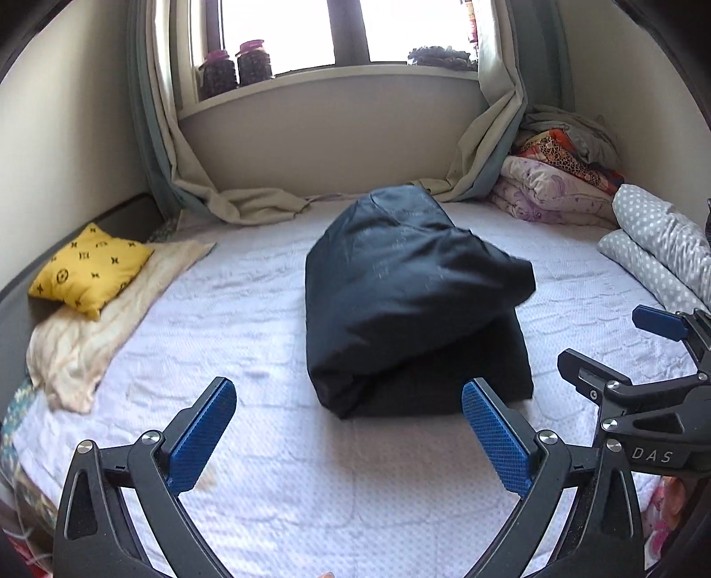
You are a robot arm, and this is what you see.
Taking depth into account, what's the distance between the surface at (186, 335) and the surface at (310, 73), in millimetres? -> 970 mm
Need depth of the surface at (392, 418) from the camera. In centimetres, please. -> 28.1 cm
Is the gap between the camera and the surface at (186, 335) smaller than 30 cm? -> No
